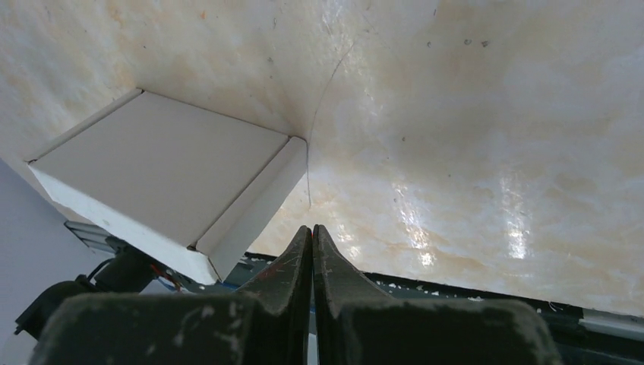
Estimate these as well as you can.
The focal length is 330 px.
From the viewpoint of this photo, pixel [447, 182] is 15 centimeters away.
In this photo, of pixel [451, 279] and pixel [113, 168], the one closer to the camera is pixel [113, 168].
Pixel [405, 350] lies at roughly 3 centimeters from the camera.
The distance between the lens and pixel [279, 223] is 25 centimeters.
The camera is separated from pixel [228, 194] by 15 centimeters.
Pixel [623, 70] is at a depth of 9 centimeters.
